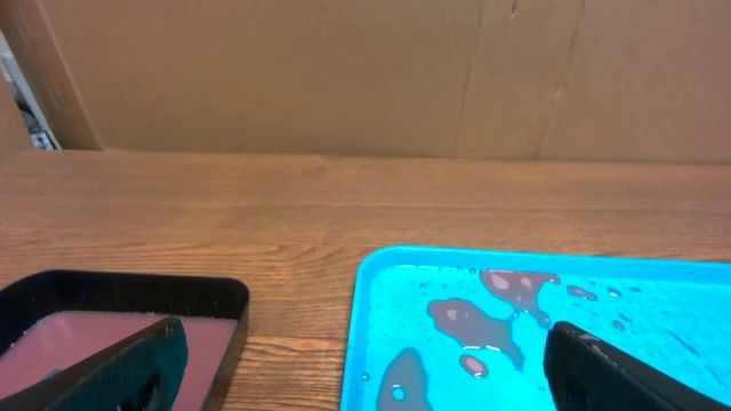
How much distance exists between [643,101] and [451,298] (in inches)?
19.52

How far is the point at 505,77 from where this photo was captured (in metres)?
0.557

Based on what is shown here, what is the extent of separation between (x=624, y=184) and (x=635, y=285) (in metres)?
0.262

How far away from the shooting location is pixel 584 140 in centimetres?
61.4

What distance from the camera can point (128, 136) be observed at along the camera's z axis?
0.685m

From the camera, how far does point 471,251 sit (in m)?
0.376

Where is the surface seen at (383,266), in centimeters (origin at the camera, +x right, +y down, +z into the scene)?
(1.6, 5.9, 36.8)

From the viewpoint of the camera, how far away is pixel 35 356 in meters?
0.271

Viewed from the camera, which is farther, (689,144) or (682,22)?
(689,144)

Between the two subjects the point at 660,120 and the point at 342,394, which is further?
the point at 660,120

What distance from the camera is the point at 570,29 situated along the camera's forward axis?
0.519m

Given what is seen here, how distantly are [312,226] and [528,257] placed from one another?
0.782 feet

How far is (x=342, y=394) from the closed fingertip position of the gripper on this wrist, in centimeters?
17.3

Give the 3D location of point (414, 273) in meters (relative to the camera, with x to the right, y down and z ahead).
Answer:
(0.046, 0.066, 0.366)

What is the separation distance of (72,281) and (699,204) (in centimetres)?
73.5

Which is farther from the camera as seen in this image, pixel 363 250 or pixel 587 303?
pixel 363 250

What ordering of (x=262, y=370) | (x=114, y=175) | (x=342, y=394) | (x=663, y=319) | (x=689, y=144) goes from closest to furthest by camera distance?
(x=342, y=394) → (x=262, y=370) → (x=663, y=319) → (x=114, y=175) → (x=689, y=144)

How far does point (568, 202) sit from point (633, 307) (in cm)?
20.0

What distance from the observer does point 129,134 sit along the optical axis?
26.83 inches

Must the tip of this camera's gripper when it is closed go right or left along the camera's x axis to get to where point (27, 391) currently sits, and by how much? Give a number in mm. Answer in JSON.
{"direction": "left", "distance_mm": 54}

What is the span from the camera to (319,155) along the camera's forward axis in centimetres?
62.6

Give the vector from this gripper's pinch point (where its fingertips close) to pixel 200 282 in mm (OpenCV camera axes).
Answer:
(-131, 26, 197)

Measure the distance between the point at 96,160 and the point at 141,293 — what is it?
406 millimetres

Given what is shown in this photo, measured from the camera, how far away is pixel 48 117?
69.6 cm

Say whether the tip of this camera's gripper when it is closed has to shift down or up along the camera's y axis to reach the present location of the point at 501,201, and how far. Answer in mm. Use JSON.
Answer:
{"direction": "up", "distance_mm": 41}

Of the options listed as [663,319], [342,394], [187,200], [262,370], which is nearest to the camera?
[342,394]

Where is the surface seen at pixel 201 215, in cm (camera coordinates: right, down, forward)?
(-20.3, 1.1, 45.6)
